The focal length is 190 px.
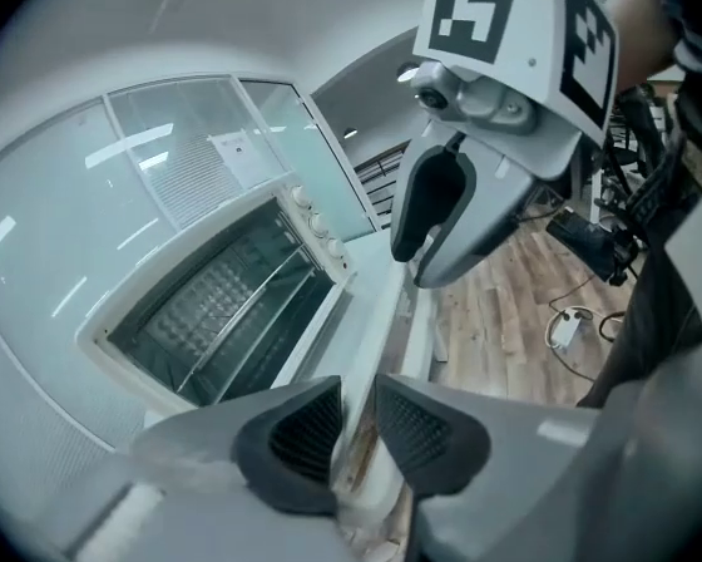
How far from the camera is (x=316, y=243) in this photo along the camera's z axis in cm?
36.1

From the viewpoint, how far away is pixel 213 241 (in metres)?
0.233

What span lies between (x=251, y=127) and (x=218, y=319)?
1645 mm

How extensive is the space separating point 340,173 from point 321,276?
222.0 cm

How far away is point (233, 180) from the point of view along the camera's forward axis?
106.7 centimetres

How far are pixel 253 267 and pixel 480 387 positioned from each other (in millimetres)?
1014

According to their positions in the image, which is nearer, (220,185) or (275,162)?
(220,185)

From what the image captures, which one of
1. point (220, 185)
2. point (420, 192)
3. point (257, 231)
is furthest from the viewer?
point (220, 185)

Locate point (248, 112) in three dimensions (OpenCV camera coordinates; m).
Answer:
(-0.863, -1.425, 1.155)

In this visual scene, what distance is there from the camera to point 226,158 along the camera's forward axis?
1.022 m

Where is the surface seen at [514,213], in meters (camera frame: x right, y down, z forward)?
(0.080, -0.032, 0.072)

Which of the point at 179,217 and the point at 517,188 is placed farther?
the point at 179,217

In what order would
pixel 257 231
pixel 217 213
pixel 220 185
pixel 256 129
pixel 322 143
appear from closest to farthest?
pixel 217 213
pixel 257 231
pixel 220 185
pixel 256 129
pixel 322 143

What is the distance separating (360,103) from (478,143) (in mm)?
5439

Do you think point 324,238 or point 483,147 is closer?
point 483,147

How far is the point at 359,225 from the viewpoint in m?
2.398

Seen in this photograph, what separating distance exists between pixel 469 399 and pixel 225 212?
310mm

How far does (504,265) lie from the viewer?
110.3 centimetres

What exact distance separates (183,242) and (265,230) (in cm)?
20.0

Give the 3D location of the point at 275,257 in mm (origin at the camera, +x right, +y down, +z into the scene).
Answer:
(-178, -54, 423)

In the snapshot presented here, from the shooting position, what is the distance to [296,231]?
1.131ft

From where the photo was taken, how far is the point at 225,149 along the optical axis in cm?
100.9

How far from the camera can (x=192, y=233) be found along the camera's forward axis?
7.44 inches
